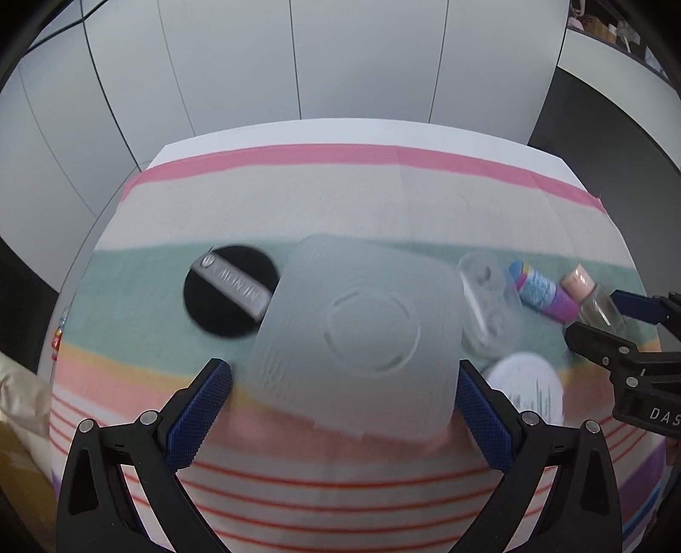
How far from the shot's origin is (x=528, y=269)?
12.0 cm

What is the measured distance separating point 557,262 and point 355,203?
0.159 meters

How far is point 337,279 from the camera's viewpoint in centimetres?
10.9

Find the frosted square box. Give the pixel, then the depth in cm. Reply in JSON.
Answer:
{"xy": [362, 332], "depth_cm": 9.8}

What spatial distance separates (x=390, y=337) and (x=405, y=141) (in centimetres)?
19.9

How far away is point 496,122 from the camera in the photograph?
704 mm

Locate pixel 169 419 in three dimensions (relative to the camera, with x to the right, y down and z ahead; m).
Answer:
(-0.054, 0.042, 0.062)

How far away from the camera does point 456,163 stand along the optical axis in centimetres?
19.6

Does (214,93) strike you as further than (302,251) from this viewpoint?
Yes

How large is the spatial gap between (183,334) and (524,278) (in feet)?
0.622

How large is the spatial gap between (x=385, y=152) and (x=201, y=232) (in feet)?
0.525

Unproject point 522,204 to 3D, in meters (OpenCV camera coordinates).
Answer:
(0.155, -0.070, 0.174)

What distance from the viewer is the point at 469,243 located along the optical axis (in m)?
0.151

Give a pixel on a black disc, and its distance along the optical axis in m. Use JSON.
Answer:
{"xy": [213, 305], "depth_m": 0.117}

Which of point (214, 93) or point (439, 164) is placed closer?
point (439, 164)

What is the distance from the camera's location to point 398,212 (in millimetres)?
163

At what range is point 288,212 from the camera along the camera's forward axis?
0.537ft

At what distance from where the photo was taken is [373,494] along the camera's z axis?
0.283 ft

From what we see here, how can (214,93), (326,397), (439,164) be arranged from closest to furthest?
(326,397) < (439,164) < (214,93)
